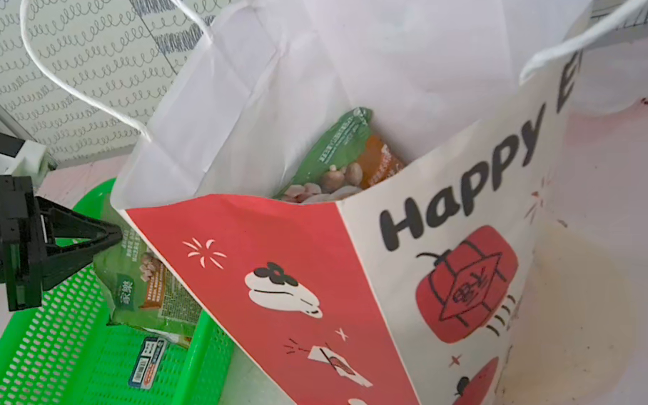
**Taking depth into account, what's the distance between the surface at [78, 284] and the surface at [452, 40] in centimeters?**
44.7 centimetres.

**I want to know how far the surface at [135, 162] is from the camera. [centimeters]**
23.9 centimetres.

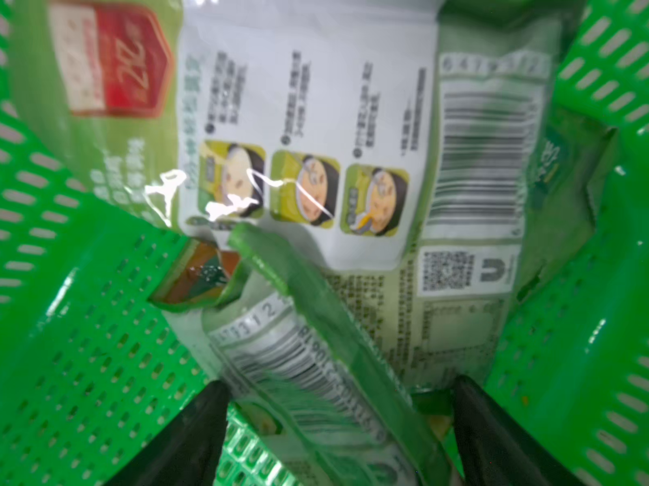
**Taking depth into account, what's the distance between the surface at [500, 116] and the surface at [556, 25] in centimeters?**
2.3 centimetres.

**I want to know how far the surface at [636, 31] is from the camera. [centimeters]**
9.5 centimetres.

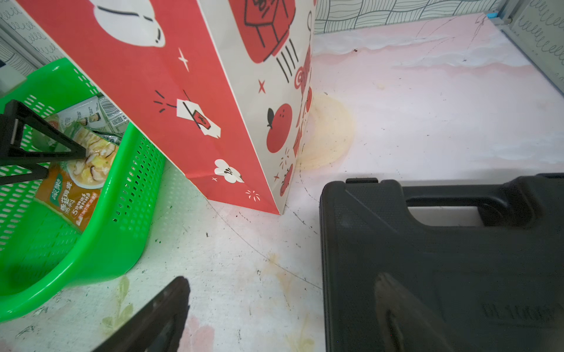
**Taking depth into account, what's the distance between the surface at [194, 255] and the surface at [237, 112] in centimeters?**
18.6 centimetres.

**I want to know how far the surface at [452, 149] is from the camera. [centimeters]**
25.1 centimetres.

